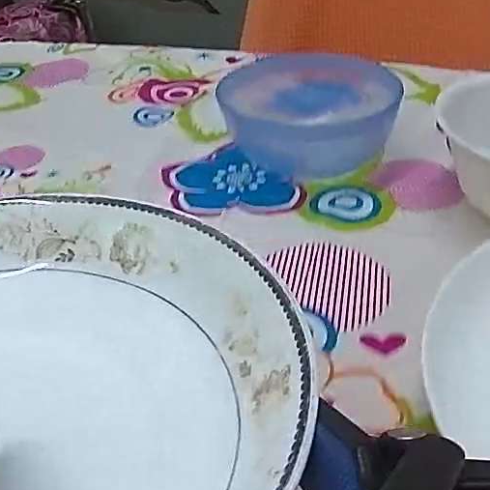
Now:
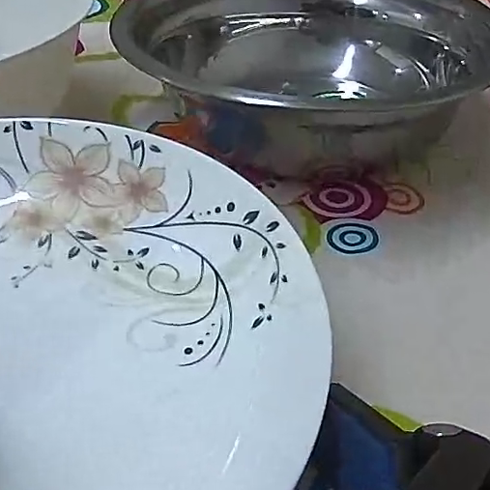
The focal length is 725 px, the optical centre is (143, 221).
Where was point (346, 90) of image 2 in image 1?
out of view
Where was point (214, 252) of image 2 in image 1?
out of view
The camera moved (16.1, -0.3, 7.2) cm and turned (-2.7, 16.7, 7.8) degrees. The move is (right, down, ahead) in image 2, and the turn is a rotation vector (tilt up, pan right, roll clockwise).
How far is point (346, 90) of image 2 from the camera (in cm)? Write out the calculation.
In image 1: out of view, so can't triangulate
Estimated depth ≈ 26.1 cm
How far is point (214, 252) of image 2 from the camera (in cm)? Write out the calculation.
In image 1: out of view, so can't triangulate
Estimated depth ≈ 18.4 cm
